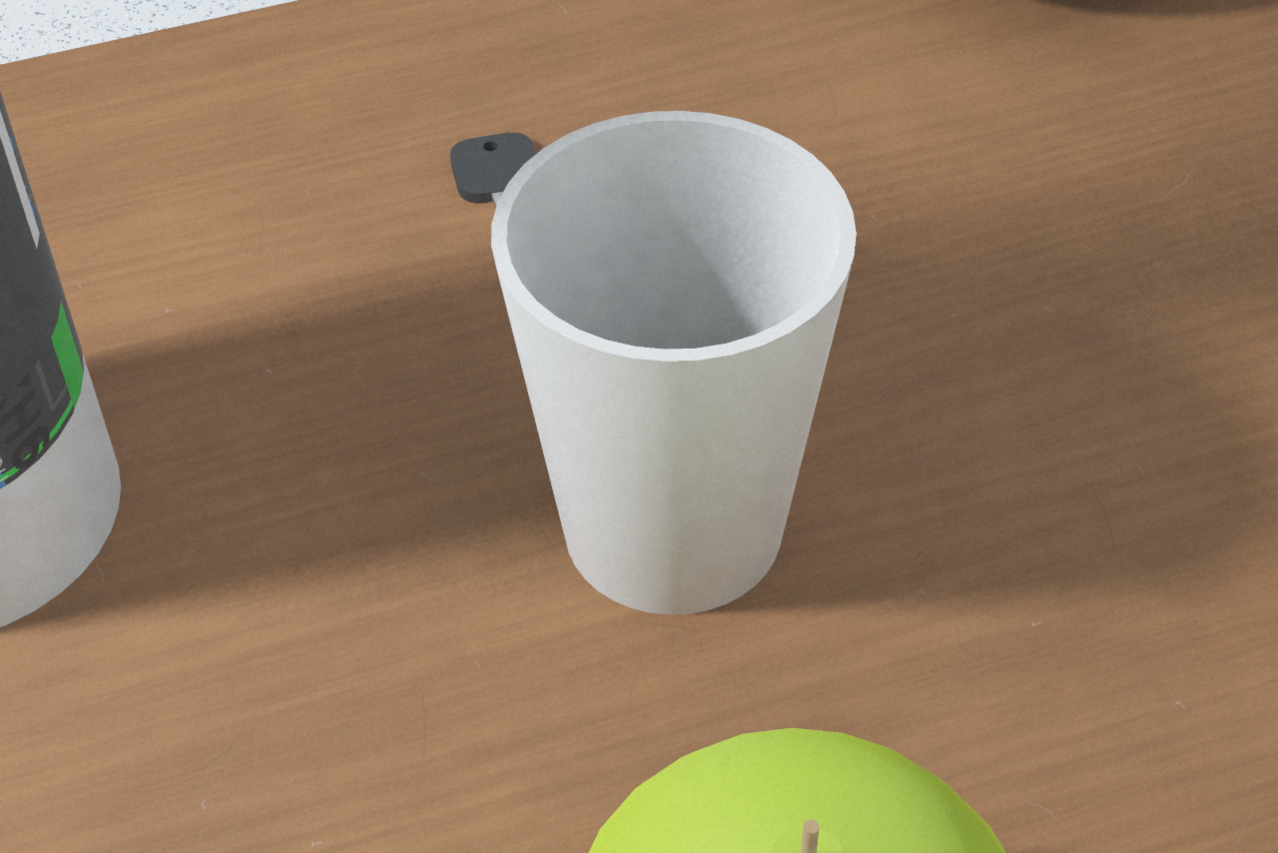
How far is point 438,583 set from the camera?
45.4 centimetres

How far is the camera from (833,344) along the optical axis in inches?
19.74

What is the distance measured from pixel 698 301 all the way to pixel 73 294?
0.564ft

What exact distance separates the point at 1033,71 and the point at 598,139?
0.658 ft

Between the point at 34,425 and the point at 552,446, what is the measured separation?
0.354 feet

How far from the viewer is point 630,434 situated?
392 mm

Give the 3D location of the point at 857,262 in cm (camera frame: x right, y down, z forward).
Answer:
(5.6, -4.2, 52.0)

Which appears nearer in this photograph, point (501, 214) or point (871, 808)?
point (871, 808)

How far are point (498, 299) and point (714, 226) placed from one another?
0.097 metres

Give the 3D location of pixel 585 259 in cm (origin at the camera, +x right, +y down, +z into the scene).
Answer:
(-1.1, -3.6, 43.1)

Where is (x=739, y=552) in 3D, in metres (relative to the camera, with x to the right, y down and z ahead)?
(0.021, 0.027, 0.433)

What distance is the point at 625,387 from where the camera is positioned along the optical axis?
0.380m

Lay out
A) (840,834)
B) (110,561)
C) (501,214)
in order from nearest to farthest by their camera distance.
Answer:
1. (840,834)
2. (501,214)
3. (110,561)

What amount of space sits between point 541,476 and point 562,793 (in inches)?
3.36

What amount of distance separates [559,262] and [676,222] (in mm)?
27

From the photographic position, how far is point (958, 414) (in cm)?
48.5

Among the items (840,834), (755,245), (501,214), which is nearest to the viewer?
(840,834)

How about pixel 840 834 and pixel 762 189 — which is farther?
pixel 762 189

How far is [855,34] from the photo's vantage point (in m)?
0.582

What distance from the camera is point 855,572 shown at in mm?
454

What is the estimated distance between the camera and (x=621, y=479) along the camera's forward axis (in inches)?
16.01

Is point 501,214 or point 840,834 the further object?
point 501,214

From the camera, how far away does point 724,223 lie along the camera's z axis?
43.0 centimetres
